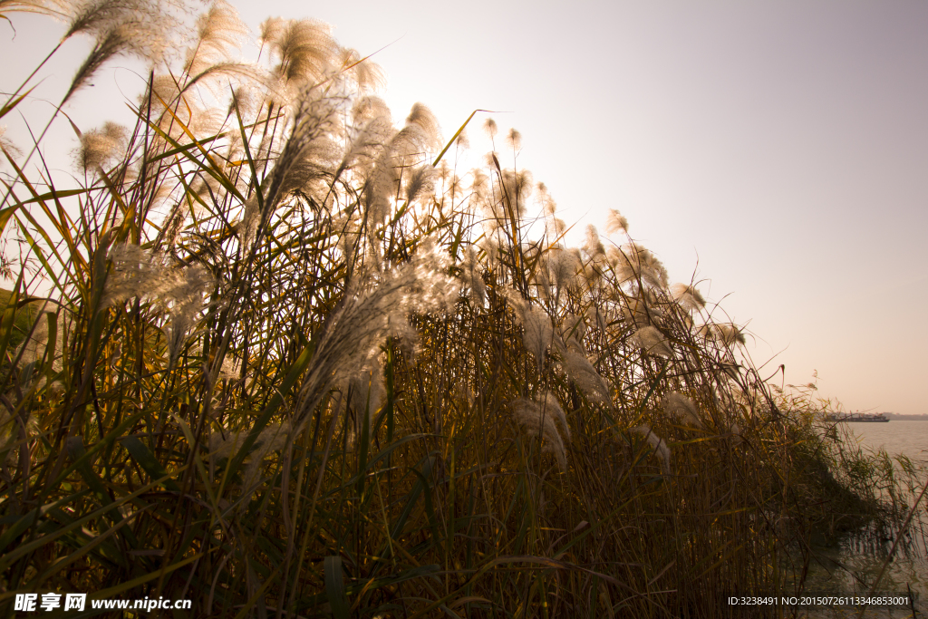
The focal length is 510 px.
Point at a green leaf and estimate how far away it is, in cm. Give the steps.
Location: (149, 462)
Opposite edges: (125, 437), (178, 491)
Apparent size = sqrt((178 - 125)**2 + (491 - 437)**2) = 76 px
Real size ~ 17.6 cm
Distance from the camera = focal length * real size / apparent size = 510 * 17.6 / 76 = 118.1 cm
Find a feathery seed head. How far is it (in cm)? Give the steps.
Location: (543, 424)
Opposite edges: (525, 398), (566, 465)
Apparent size = sqrt((566 - 525)**2 + (465 - 398)**2) = 79 px
Real size ~ 27.7 cm
Distance from the camera = focal length * real size / apparent size = 510 * 27.7 / 79 = 178.8 cm
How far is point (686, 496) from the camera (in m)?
2.33
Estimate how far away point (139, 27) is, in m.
1.46
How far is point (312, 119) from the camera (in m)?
1.13
